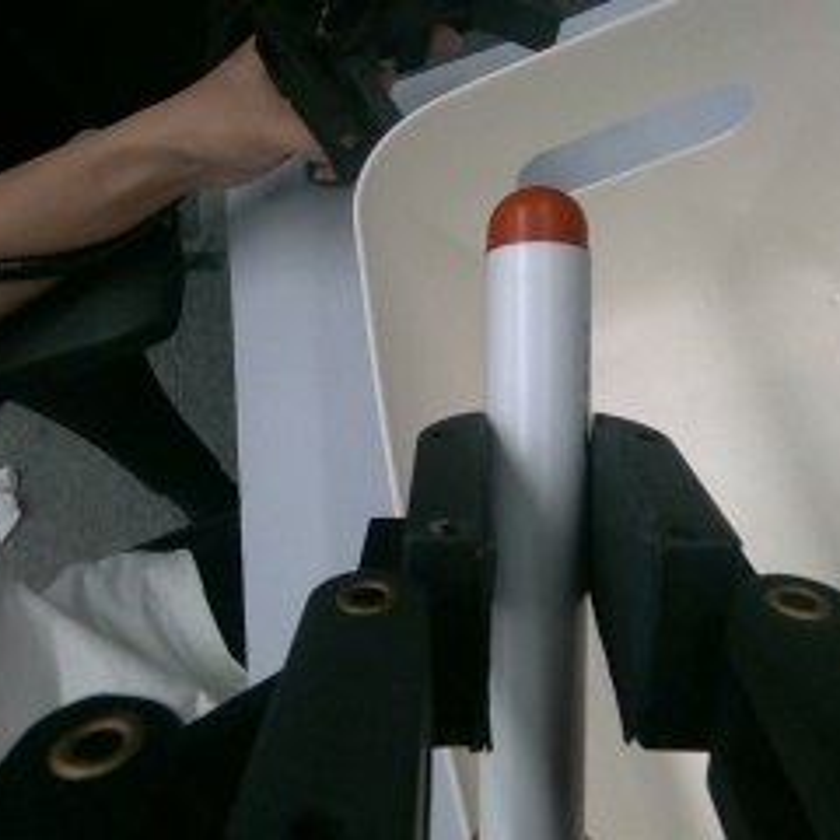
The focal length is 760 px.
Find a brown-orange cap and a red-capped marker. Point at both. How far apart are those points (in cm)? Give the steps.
Brown-orange cap: at (537, 218), depth ≈ 9.8 cm
Red-capped marker: at (530, 803), depth ≈ 9.2 cm
Offset in the image plane ≈ 7.2 cm
Depth offset = 9.8 − 9.2 = 0.6 cm
Straight-line distance = √(offset in the image plane² + depth offset²) = √(7.2² + 0.6²) = 7.2 cm
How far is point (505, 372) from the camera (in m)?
0.097
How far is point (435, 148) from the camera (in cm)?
24.5
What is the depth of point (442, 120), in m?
0.238
